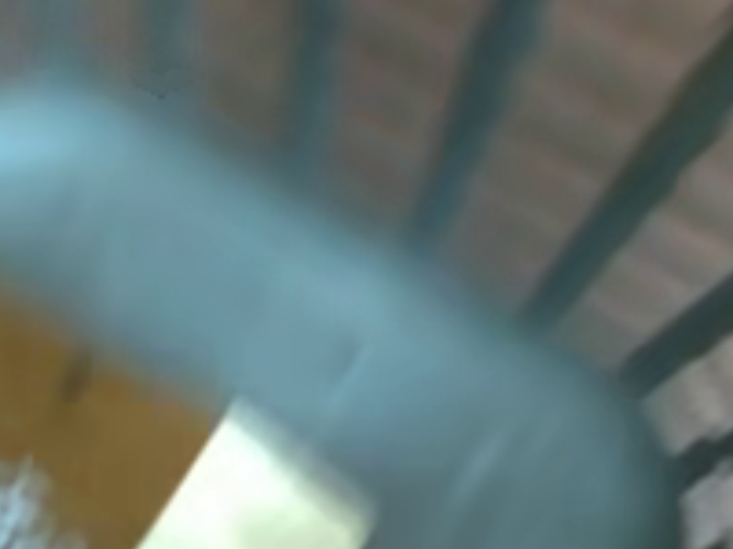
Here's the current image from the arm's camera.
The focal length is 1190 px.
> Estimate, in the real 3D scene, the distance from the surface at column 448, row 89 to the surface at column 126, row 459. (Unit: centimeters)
11.1 centimeters
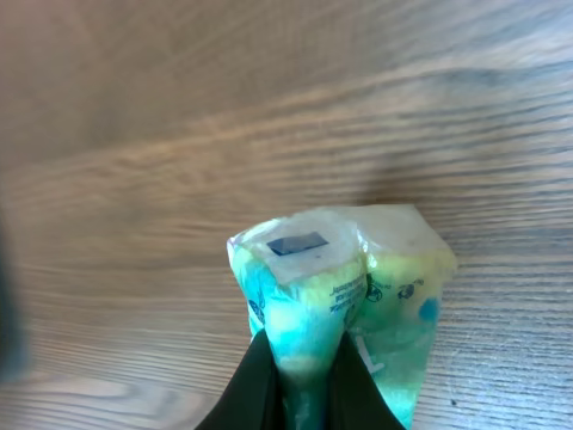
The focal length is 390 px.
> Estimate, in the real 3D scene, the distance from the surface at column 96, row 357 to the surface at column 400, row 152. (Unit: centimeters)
26.2 centimeters
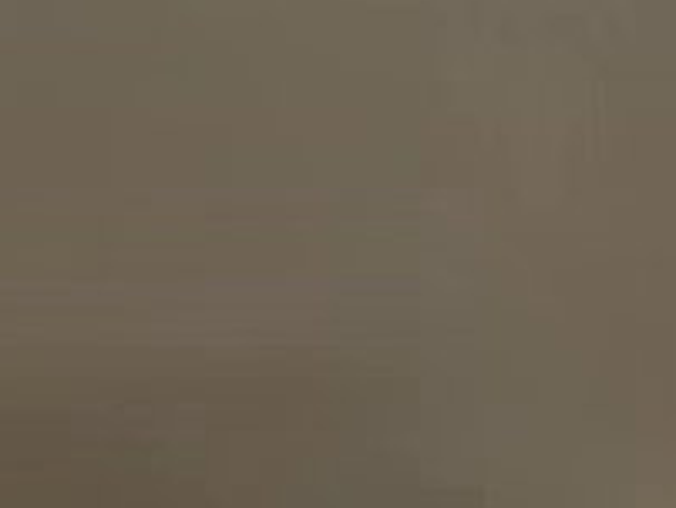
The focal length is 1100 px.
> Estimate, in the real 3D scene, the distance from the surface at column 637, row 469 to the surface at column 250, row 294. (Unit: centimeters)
23.1 centimeters
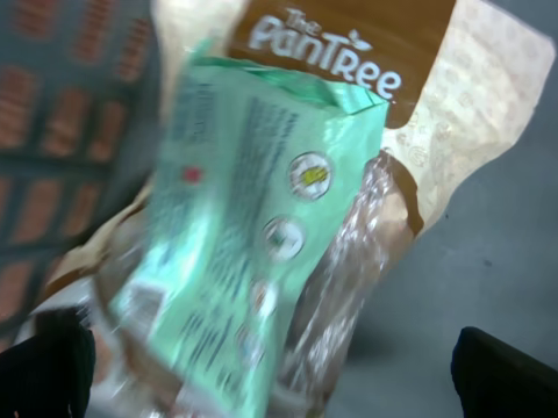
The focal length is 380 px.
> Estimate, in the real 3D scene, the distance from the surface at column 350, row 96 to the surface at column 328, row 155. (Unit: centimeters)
1.8 centimeters
